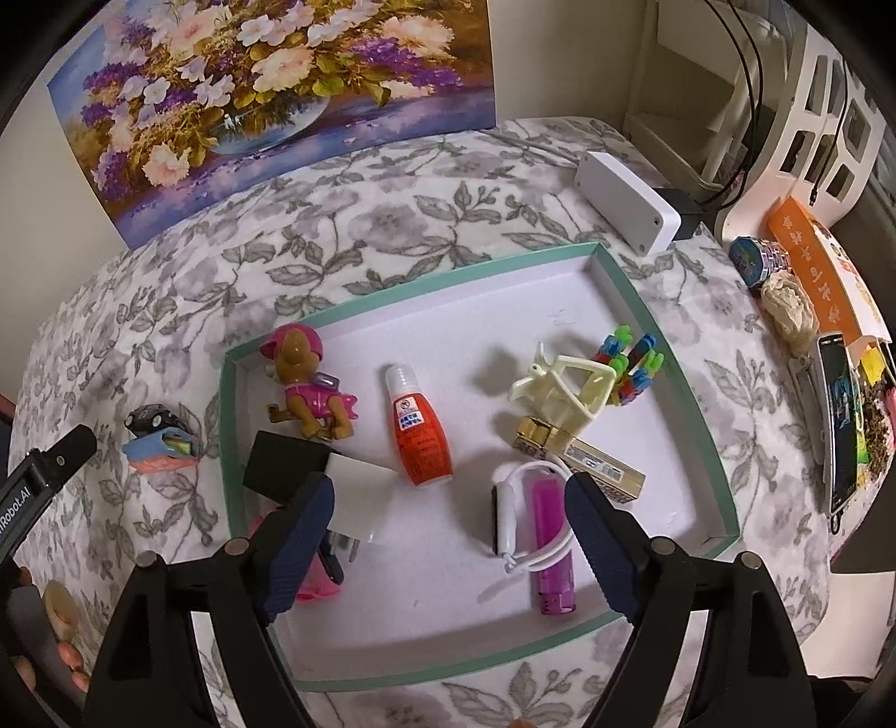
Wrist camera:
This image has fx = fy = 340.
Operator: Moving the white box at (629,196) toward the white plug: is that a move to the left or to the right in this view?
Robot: left
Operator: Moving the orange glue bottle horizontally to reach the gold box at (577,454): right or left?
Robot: right
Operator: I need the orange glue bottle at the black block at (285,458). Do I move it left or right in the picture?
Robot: left
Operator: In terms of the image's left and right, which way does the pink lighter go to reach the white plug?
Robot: left
